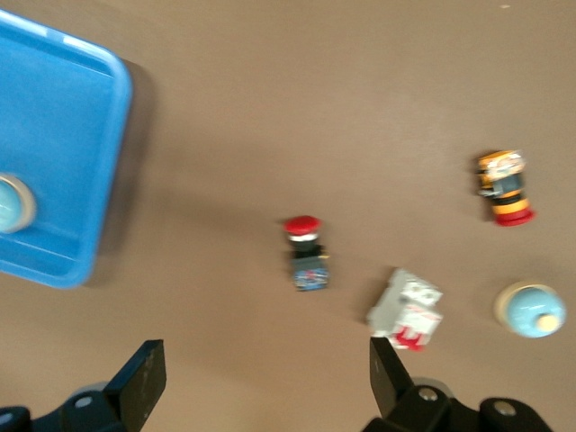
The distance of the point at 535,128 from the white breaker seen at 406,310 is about 9.5 inches.
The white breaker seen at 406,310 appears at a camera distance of 13.9 inches.
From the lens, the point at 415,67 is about 14.1 inches away.
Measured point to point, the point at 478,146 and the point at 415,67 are 4.3 inches apart.
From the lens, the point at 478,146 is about 14.7 inches away.
